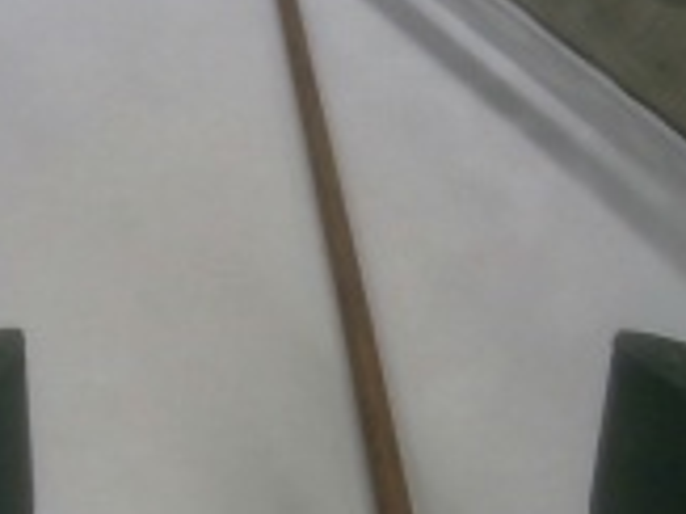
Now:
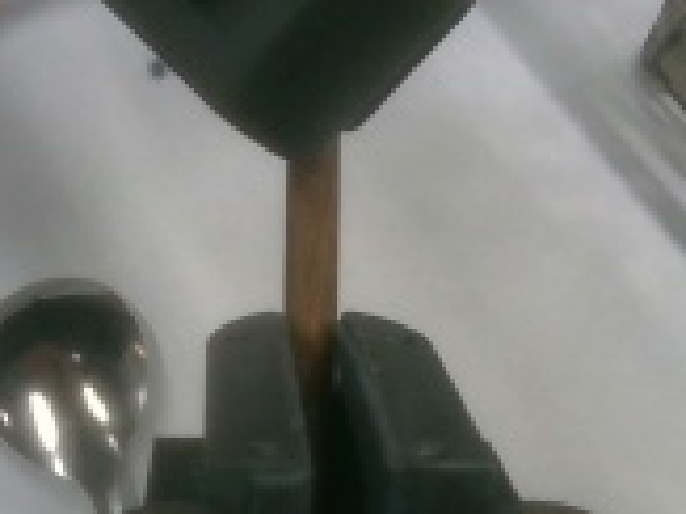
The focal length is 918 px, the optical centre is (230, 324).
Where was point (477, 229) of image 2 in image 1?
[195, 27]
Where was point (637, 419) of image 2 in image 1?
[347, 156]
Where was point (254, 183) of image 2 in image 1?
out of view
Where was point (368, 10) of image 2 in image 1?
moved
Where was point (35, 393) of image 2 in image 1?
out of view
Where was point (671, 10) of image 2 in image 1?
out of view
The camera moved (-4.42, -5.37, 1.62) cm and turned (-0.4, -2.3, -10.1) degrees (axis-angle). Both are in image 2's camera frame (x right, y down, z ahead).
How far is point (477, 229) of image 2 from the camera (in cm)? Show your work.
Same point in image 1: (195, 27)
Lens distortion: small
Without the rotation = (195, 27) rotated by (0.4, 2.3, 10.1) degrees = (285, 22)
Shift in y = 22 - 229 = -207 px
Pixels from centre = 22 - 324 = -302 px
Depth = (focal length * move down - pixels from centre * move ahead) / shift = (918 * (-5.37) - (-302) * 1.62) / (-207) = (-4929.66 - (-489.24)) / (-207) = -4440.42 / (-207) = 21.5 cm
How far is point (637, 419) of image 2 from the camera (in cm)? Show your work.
Same point in image 1: (347, 156)
Lens distortion: small
Without the rotation = (347, 156) rotated by (0.4, 2.3, 10.1) degrees = (413, 175)
Shift in y = 175 - 419 = -244 px
Pixels from centre = 175 - 324 = -149 px
Depth = (focal length * move down - pixels from centre * move ahead) / shift = (918 * (-5.37) - (-149) * 1.62) / (-244) = (-4929.66 - (-241.38)) / (-244) = -4688.28 / (-244) = 19.2 cm
